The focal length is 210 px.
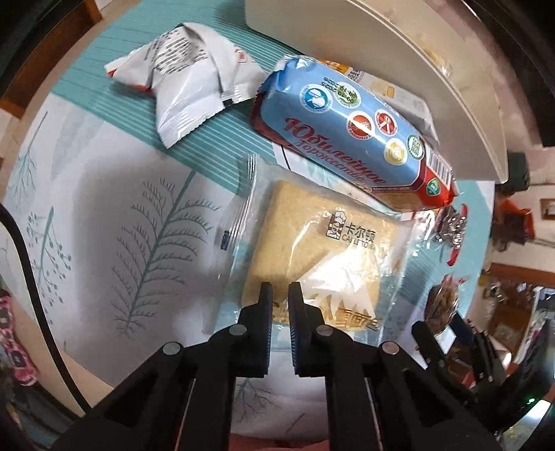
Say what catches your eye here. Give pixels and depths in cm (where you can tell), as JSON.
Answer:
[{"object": "crumpled white wrapper", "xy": [187, 87], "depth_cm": 10.0}, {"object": "clear-wrapped bread slice packet", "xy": [323, 250]}]

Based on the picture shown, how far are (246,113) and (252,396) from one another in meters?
0.235

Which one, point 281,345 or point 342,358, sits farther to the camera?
point 281,345

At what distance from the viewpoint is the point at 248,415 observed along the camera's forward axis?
152 millimetres

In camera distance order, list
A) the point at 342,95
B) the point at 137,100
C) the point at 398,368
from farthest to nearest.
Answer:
the point at 137,100, the point at 342,95, the point at 398,368

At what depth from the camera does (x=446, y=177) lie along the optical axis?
0.115m

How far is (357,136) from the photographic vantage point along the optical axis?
108 millimetres

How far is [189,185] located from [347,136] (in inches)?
4.17

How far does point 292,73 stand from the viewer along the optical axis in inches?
3.66

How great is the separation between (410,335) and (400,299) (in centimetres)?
6.2

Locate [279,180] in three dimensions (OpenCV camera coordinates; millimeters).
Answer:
(2, -37, 140)

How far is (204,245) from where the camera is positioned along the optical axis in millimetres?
138

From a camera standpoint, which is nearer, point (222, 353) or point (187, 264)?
point (222, 353)

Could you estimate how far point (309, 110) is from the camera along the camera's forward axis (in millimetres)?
104

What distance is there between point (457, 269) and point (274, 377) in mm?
265

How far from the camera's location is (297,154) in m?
0.151

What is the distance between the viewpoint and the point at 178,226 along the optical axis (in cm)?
13.3

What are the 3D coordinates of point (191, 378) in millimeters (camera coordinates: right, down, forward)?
(-30, 51, 60)
